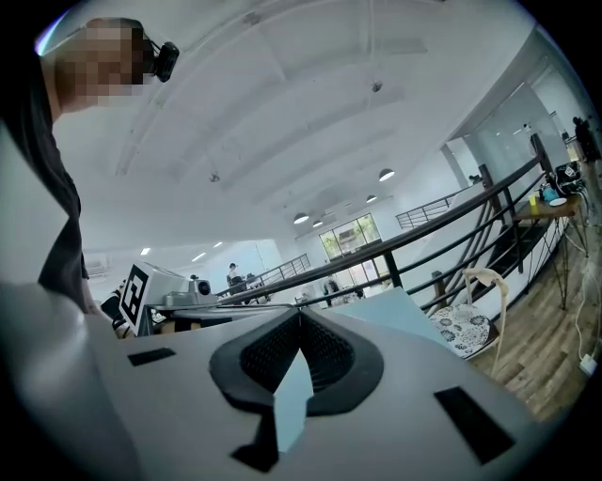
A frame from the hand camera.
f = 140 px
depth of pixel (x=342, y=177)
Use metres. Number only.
5.251
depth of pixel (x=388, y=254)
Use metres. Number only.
0.885
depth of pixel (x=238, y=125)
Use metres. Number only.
2.052
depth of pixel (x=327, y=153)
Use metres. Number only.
3.871
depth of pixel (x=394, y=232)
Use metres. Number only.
5.957
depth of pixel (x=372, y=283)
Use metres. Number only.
0.954
